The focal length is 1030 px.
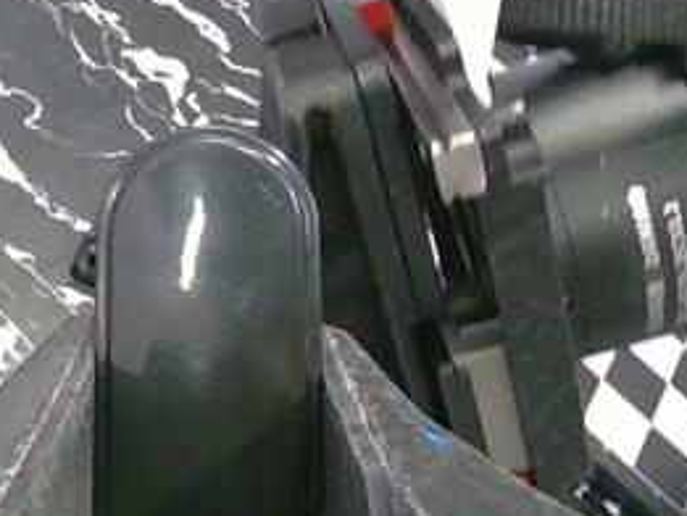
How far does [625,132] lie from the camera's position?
17.4 centimetres

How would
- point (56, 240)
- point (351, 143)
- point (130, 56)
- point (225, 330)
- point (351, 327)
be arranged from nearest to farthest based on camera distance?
point (225, 330)
point (351, 143)
point (351, 327)
point (56, 240)
point (130, 56)

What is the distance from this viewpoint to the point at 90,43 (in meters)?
0.575

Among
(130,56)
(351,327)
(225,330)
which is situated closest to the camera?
(225,330)

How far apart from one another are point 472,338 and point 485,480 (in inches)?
3.42

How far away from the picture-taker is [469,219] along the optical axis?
164 mm

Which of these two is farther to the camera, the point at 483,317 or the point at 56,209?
the point at 56,209

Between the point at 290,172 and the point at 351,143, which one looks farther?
the point at 351,143

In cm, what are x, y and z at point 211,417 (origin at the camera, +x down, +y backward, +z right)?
(1.8, -11.9, -1.5)

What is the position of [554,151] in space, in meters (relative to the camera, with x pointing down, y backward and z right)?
(-0.018, -0.174, 0.034)

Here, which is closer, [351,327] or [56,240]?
[351,327]

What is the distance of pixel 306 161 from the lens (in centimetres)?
16.8

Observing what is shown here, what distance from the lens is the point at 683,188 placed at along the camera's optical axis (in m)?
0.174

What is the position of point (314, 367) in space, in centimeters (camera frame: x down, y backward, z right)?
(1.3, -12.2, -0.4)

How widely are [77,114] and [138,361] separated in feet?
1.477

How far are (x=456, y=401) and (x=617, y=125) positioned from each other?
5.3 cm

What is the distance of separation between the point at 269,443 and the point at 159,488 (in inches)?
0.55

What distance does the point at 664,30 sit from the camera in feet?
0.555

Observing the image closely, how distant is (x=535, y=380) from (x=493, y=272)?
0.93 inches

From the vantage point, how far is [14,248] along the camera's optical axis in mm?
479

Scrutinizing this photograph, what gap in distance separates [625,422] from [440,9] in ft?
1.509

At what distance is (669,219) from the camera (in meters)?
0.175

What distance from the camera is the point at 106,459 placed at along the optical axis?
0.395ft
